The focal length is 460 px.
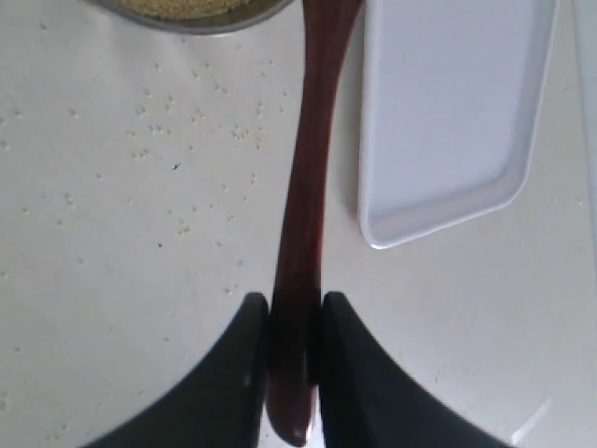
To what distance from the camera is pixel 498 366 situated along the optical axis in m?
0.527

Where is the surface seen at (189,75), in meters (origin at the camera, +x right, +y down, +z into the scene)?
(-0.055, -0.066, 0.236)

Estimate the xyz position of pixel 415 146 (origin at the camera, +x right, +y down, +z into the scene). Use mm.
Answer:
(88, -43, 341)

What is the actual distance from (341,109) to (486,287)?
272 millimetres

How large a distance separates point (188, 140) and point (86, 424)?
6.69 inches

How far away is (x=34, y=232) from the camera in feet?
0.714

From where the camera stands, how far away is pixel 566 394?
2.205 feet

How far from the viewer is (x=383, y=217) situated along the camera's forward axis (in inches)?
13.57

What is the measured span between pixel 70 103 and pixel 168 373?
16.7 centimetres

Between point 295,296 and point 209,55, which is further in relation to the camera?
point 209,55

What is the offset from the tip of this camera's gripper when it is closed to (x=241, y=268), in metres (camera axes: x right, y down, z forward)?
(-0.034, 0.008, 0.169)

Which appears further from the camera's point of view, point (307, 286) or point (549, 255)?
point (549, 255)

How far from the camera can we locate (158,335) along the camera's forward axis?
0.270 meters

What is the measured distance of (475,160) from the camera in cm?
38.5

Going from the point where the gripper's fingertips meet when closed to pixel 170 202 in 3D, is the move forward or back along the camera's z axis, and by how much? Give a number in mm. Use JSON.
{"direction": "forward", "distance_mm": 130}

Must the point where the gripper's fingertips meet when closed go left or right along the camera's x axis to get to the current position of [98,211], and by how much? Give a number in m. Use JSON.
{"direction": "left", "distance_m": 0.098}

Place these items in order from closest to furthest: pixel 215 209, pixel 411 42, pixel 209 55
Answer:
pixel 209 55 < pixel 215 209 < pixel 411 42

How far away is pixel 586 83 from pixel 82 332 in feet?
1.527

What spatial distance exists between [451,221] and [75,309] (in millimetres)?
283

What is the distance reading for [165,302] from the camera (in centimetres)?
26.6

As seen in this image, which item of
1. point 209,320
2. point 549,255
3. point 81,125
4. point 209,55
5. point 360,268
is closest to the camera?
point 81,125

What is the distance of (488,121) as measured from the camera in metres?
0.380

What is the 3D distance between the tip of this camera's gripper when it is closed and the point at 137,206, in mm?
149

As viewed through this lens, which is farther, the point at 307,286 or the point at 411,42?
the point at 411,42

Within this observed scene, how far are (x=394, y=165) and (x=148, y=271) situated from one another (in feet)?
0.604

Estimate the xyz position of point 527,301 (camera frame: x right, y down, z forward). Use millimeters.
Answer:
(258, 109, 520)

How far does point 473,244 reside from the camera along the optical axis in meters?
0.425
